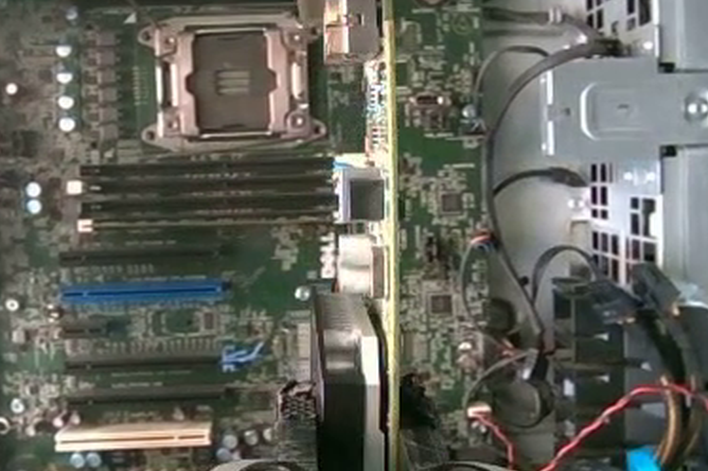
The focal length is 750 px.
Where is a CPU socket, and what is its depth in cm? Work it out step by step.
Position in the image: (233, 69)
Opposite edges: (157, 85), (307, 79)
Span in pixels = sqrt((307 - 157)^2 + (85 - 79)^2) = 150 px
Real span: about 8.3 cm
Depth = focal length * real span / span in pixels = 750 * 8.3 / 150 = 41.5 cm
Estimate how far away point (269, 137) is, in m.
0.421
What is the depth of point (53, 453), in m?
0.425
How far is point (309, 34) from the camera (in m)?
0.419
